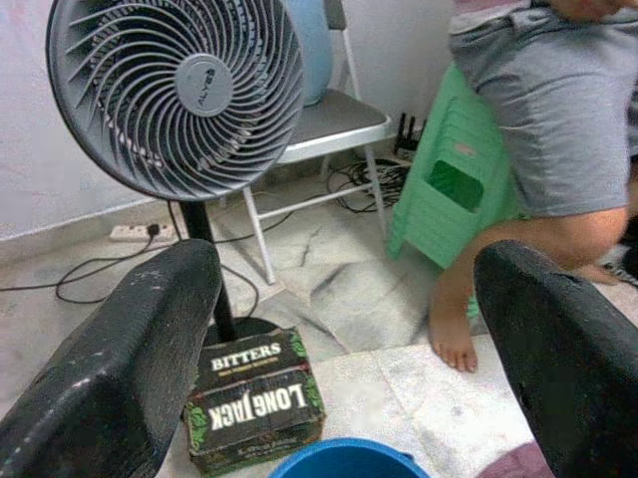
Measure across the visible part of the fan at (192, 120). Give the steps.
True size ~ 24.2 cm
Edges: (65, 120), (297, 120)
Apparent size = 297 - 65 = 232 px
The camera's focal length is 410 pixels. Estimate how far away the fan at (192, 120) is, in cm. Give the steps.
Distance = focal length * true size / apparent size = 410 * 24.2 / 232 = 42.8 cm
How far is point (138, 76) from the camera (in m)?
0.38
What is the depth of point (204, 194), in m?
0.46
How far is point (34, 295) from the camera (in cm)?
99.2
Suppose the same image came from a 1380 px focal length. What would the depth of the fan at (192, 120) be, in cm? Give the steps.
Distance = focal length * true size / apparent size = 1380 * 24.2 / 232 = 143.9 cm
